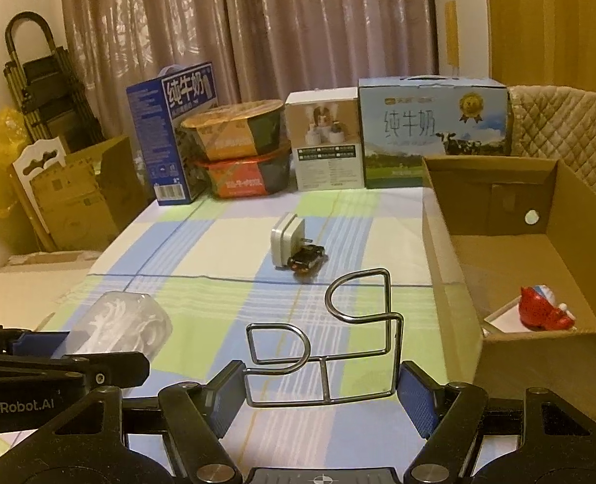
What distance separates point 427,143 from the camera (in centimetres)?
62.9

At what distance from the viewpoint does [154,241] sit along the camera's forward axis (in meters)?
0.66

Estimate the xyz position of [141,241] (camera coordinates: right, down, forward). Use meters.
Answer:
(-0.304, -0.006, 0.671)

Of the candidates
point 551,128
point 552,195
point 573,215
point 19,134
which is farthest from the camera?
point 19,134

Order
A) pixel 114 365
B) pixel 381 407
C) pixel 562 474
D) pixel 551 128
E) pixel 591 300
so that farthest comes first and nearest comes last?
pixel 551 128 → pixel 591 300 → pixel 381 407 → pixel 114 365 → pixel 562 474

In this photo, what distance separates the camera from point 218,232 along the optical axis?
64.6 cm

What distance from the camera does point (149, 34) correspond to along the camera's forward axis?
1.52 metres

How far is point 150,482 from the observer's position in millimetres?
49

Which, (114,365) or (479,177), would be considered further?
(479,177)

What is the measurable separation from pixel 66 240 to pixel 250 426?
1400mm

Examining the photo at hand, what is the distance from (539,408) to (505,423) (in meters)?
0.01

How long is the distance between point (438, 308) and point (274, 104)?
483mm

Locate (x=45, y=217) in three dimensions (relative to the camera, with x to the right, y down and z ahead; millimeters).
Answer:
(-1075, -133, 1301)

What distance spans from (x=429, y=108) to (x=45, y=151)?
5.284ft

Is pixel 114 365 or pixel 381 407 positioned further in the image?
pixel 381 407

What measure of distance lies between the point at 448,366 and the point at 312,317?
0.18 metres

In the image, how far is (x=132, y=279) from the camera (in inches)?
22.25

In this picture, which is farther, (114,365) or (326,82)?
(326,82)

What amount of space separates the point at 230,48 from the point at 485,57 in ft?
3.86

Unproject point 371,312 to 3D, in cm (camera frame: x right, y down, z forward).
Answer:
(8.7, 8.4, 42.4)

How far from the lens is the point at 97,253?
1.27 m

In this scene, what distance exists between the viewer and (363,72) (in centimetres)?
144.9

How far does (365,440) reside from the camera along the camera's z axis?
0.931ft
